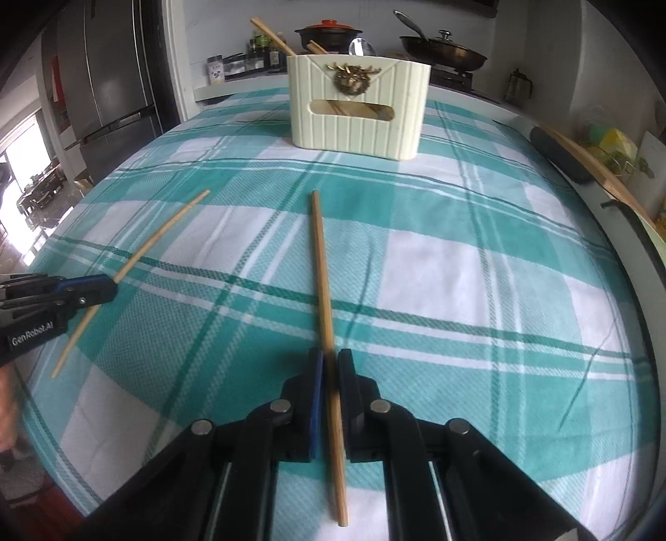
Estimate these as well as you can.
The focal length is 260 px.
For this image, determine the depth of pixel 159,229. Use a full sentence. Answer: Relative to the camera, pixel 159,229 sits at a depth of 19.8 cm.
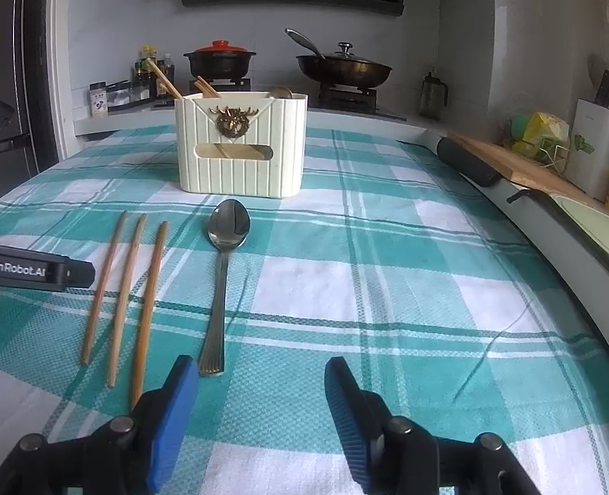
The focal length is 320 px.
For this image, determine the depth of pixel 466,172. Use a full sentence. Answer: Relative to the camera, pixel 466,172 sits at a depth of 55.1 cm.
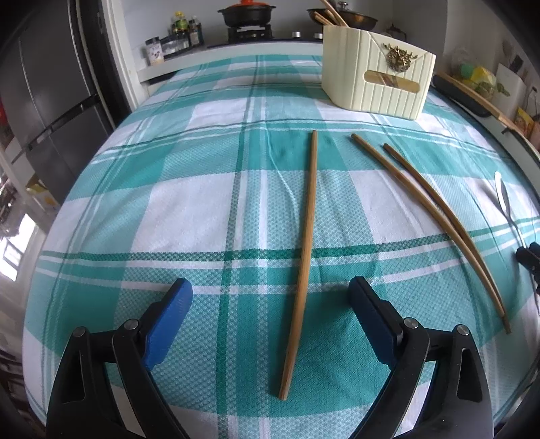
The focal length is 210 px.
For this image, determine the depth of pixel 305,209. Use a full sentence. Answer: Relative to the camera, pixel 305,209 sits at a depth of 14.7 cm.
